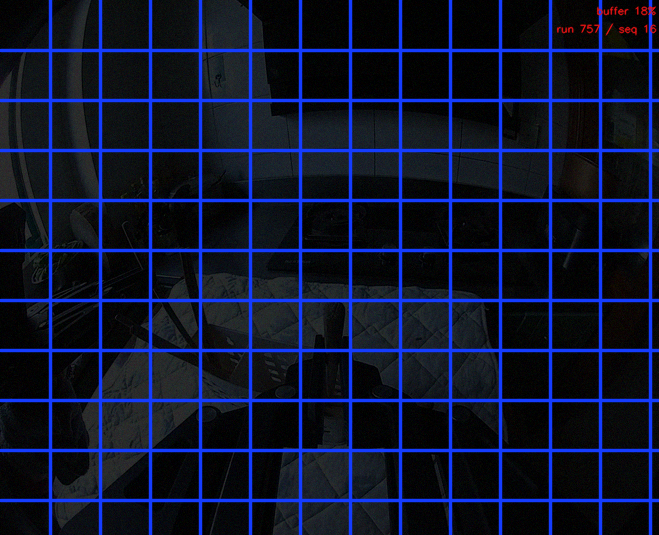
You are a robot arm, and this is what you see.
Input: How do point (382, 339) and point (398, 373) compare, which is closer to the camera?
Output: point (398, 373)
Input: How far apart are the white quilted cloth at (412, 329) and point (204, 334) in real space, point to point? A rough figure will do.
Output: ~13 inches
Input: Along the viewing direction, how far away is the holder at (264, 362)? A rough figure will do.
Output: ~12 inches
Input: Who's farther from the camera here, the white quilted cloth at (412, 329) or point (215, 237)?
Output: point (215, 237)
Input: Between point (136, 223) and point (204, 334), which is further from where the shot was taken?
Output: point (136, 223)
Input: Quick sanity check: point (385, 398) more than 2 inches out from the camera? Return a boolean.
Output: true
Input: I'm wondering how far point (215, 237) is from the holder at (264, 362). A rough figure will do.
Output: ~27 inches
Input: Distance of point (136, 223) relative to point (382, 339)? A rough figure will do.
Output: ~39 inches
